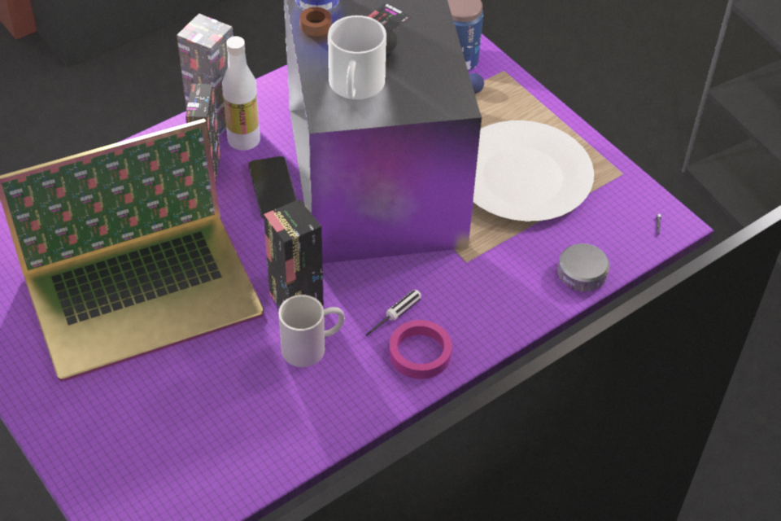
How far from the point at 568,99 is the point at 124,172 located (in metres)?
2.035

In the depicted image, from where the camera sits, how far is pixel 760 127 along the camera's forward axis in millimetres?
3391

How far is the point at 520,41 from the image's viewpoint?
4062 millimetres

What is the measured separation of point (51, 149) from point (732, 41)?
2.096m

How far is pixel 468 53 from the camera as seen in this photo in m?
2.517

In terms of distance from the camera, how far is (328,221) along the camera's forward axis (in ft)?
7.071

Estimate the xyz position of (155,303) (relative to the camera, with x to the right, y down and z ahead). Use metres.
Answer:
(-0.387, 0.070, 2.158)

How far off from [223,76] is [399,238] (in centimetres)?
45.2

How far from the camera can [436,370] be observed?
6.827 feet

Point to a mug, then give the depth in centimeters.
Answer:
(356, 67), 199.8 centimeters

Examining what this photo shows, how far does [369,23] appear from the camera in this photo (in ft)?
6.679

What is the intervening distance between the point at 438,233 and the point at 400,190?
13.3 cm

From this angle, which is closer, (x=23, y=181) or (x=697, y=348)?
(x=23, y=181)

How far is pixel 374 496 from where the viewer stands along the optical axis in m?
1.831

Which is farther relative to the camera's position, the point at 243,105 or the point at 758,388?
the point at 758,388

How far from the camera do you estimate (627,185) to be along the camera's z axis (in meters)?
2.373

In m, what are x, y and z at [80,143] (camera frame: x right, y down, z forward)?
(-0.883, -0.333, 3.732)

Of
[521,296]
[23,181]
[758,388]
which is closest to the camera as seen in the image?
[23,181]
